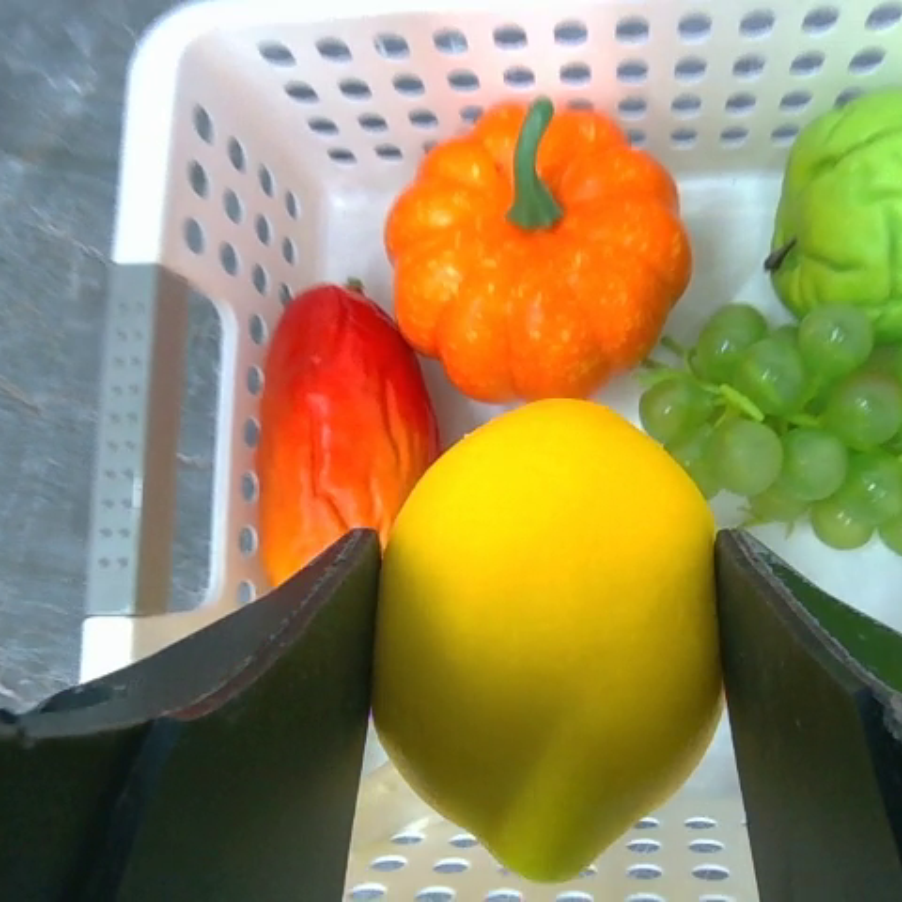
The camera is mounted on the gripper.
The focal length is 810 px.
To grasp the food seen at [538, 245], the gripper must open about 3.0 inches.
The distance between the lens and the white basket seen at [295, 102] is 8.7 inches.
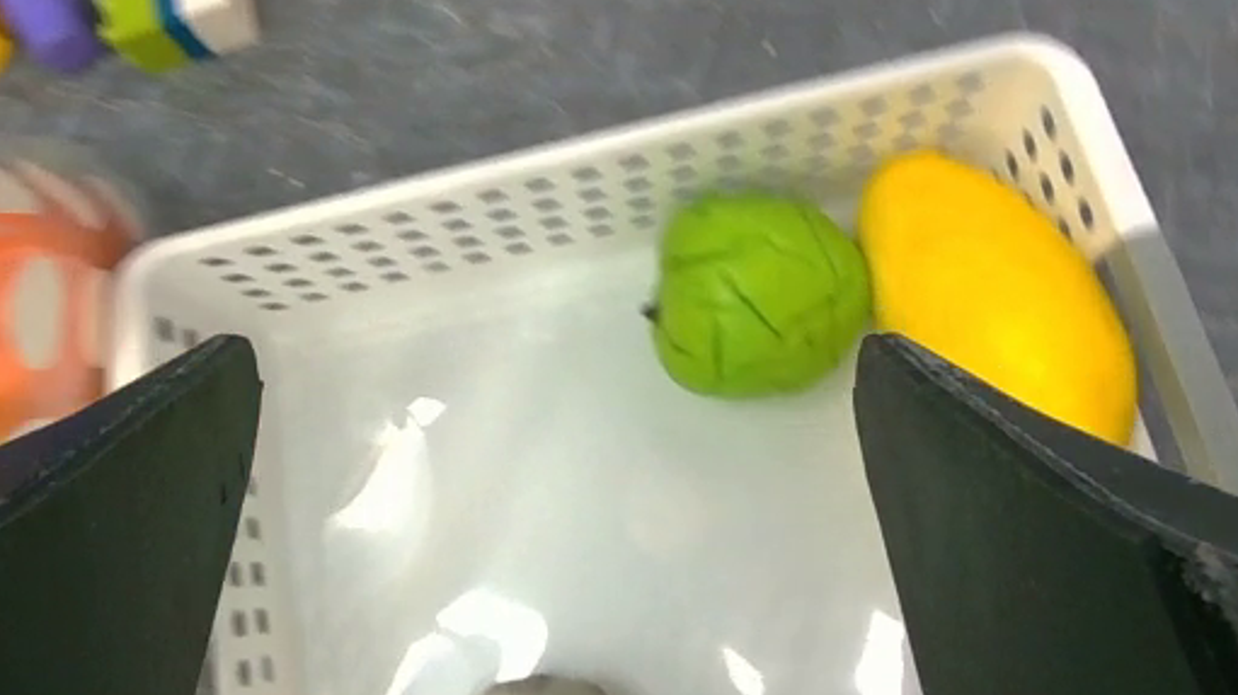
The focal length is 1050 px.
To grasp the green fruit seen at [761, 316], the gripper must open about 2.5 inches.
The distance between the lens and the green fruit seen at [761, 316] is 12.2 inches.
